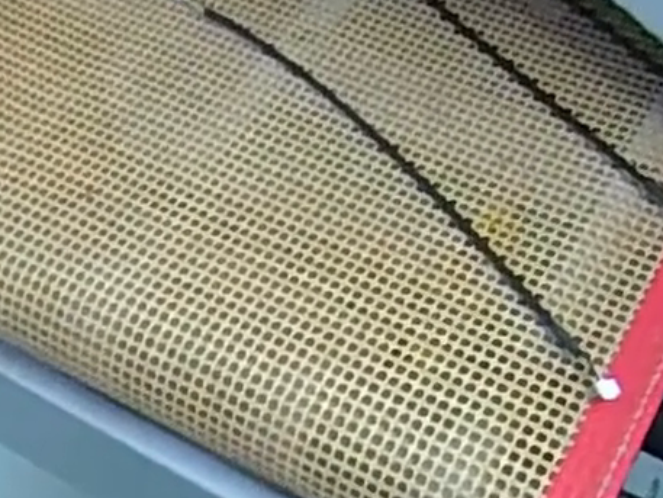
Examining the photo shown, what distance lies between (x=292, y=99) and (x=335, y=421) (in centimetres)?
15.7

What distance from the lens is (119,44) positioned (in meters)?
0.497

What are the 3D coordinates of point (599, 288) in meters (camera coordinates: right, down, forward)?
(0.101, 0.015, 0.398)

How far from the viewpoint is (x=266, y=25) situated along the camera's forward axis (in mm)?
495

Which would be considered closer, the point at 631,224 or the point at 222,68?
the point at 631,224

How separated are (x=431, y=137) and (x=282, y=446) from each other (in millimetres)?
150

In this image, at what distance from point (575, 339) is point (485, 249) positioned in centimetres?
5.2

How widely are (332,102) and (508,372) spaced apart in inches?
5.96

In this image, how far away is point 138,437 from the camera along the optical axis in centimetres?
43.3

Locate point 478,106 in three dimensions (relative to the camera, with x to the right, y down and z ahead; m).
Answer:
(0.063, -0.061, 0.459)

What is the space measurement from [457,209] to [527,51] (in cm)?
10.2

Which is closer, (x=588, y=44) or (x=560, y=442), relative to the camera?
(x=560, y=442)

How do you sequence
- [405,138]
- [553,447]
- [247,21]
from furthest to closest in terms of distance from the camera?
[247,21], [405,138], [553,447]

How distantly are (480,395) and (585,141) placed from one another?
0.135m

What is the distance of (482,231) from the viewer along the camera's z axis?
418mm

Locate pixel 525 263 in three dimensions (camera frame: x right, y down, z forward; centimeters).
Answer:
(7.5, 0.6, 40.6)

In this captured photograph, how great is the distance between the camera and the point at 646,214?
41.8 cm

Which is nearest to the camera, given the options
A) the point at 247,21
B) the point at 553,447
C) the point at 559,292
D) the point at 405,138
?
the point at 553,447

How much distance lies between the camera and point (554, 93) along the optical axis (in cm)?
46.4

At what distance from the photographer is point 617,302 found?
1.291 feet

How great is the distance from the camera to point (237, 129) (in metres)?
0.465

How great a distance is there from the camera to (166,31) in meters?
0.494

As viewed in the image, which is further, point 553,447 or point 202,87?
point 202,87
